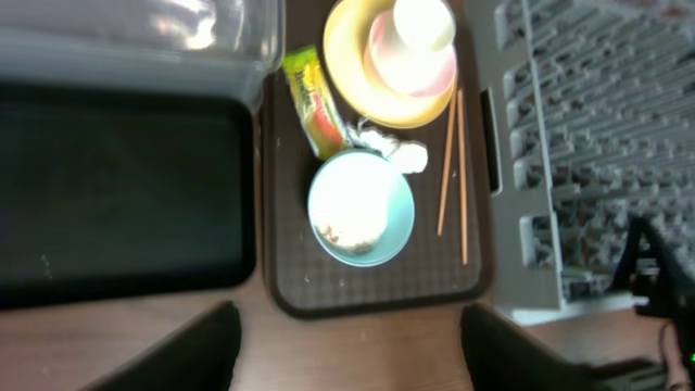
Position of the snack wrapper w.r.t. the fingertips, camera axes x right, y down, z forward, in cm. (-3.1, -11.6, 31.0)
